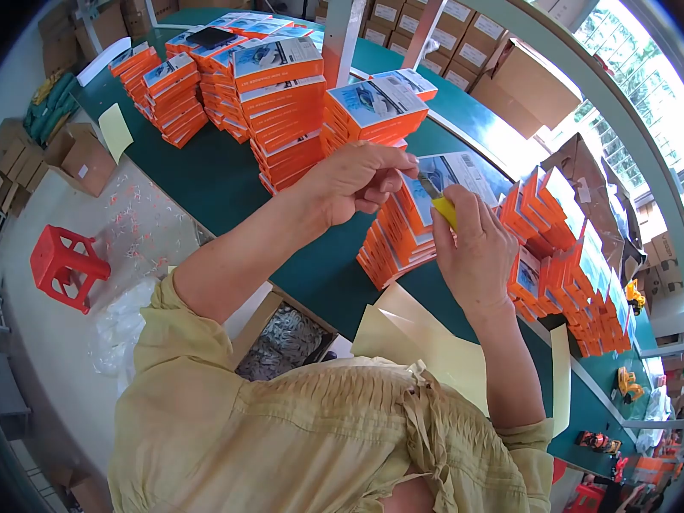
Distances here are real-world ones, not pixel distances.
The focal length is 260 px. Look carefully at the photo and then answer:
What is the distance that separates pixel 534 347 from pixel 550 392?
0.662ft

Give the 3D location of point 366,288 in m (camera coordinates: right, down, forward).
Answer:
(0.054, 0.070, 0.572)

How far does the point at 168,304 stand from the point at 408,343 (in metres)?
0.491

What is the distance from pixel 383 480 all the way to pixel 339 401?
0.083 meters

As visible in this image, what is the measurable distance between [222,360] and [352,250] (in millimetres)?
426

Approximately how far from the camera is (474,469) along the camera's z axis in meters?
0.152

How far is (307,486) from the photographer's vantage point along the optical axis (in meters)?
0.118

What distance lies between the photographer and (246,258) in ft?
0.761

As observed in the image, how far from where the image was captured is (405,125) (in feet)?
1.176

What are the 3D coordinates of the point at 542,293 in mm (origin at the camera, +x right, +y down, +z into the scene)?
(502, 87, 510)

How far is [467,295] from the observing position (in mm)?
224

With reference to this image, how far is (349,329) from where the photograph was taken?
556mm

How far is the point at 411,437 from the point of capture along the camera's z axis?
0.585 ft

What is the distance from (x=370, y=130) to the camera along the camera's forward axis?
31.8 cm

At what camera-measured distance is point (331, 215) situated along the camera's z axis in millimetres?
235

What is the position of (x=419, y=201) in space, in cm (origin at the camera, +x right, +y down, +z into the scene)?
(8.8, -6.3, 28.6)

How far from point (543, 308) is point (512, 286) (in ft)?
0.467

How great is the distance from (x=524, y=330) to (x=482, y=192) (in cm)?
54.8
